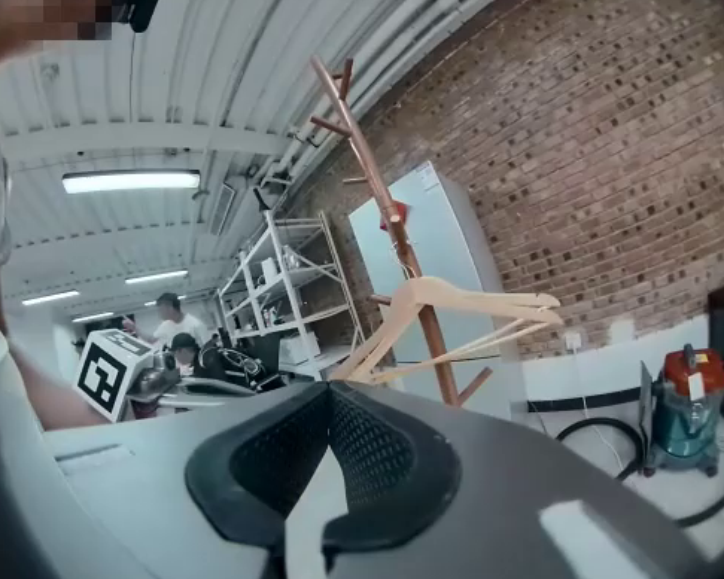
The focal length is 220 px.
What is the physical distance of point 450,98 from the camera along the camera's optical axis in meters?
1.17

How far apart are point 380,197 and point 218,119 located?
1.92 m

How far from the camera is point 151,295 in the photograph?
11.903ft

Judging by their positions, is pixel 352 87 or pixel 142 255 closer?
pixel 352 87

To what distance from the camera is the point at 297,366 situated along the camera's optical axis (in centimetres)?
202.4

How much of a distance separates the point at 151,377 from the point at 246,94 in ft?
7.04

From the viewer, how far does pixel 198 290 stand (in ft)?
13.86

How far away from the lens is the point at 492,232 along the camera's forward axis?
1280 mm

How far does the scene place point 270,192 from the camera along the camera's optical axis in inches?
93.33

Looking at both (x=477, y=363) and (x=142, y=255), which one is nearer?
(x=477, y=363)

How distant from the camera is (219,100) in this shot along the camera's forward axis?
1221 millimetres

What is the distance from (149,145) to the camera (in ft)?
3.56

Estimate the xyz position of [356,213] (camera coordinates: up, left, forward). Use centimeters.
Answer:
(40.3, 2.2, 115.5)

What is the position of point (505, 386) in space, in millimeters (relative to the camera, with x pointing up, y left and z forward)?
(-408, -605, 856)

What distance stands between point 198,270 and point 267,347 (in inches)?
120.99

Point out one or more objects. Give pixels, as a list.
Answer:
- red brick wall (624, 119)

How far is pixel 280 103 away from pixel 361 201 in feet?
3.87

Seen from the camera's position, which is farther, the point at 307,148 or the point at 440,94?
the point at 307,148
